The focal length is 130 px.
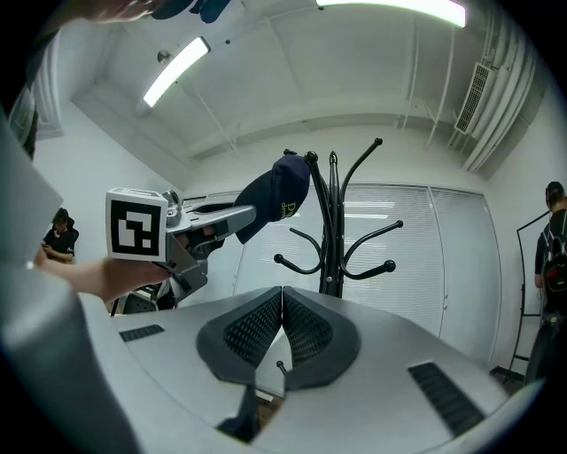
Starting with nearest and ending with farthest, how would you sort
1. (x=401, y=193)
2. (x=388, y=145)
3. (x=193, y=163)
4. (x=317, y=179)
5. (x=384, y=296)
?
(x=317, y=179) → (x=384, y=296) → (x=401, y=193) → (x=388, y=145) → (x=193, y=163)

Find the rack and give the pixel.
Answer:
(332,223)

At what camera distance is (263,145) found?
199.2cm

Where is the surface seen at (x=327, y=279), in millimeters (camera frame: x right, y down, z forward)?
(84, 109, 244)

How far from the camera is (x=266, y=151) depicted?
75.96 inches

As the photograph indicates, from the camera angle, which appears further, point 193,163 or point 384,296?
point 193,163

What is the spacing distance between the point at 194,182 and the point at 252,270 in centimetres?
218.2

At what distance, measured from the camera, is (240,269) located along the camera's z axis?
4.698 ft

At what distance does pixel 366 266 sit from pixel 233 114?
2.56 m

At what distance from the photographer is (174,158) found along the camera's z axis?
206.8 cm

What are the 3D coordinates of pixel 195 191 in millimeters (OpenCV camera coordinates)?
(-1664, -619, 2204)

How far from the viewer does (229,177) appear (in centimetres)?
198.6

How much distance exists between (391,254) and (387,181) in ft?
2.62

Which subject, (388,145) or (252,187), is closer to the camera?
(252,187)

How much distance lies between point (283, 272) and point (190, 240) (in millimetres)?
1231

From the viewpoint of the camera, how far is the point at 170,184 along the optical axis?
2065 mm

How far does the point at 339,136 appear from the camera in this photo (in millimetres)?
1602

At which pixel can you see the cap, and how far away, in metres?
(274, 190), 0.222 metres

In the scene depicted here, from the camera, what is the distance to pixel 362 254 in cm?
111.7
